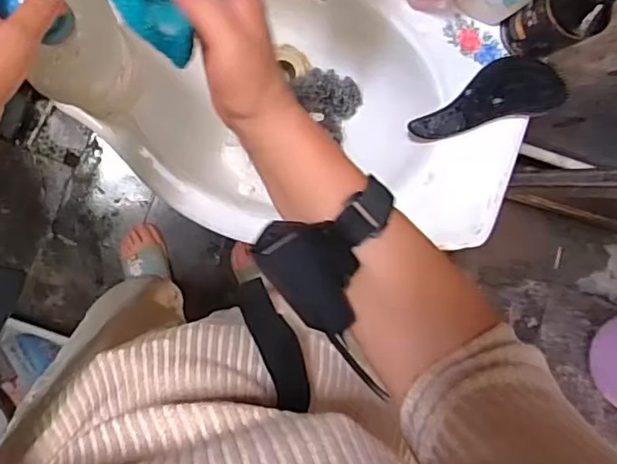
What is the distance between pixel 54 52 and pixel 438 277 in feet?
1.048

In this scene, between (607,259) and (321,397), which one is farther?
(607,259)

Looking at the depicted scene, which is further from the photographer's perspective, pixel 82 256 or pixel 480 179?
pixel 82 256

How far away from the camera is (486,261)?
1.438 m

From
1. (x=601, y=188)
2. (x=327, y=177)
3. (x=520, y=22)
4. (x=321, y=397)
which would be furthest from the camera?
(x=601, y=188)

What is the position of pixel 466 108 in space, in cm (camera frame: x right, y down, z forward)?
(18.3, -14.9, 66.0)

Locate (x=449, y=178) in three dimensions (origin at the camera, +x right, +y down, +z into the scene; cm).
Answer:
(16.2, -6.8, 67.2)

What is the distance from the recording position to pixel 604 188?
0.912 metres

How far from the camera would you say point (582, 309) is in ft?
5.048

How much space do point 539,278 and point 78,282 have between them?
1104 mm

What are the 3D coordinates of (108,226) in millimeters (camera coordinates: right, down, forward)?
(-469, -18, 1272)

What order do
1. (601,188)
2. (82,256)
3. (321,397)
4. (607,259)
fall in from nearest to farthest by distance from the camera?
(321,397) → (601,188) → (82,256) → (607,259)

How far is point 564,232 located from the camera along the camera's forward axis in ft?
4.661

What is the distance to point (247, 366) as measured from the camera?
0.432 metres

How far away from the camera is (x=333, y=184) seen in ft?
1.099

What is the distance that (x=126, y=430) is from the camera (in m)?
0.331

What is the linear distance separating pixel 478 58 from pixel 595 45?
23.6cm

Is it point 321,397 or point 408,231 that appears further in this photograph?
point 321,397

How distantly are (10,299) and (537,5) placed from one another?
116.5cm

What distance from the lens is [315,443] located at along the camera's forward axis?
282mm

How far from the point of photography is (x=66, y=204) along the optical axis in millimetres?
1253

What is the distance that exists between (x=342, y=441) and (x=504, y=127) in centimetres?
50.5
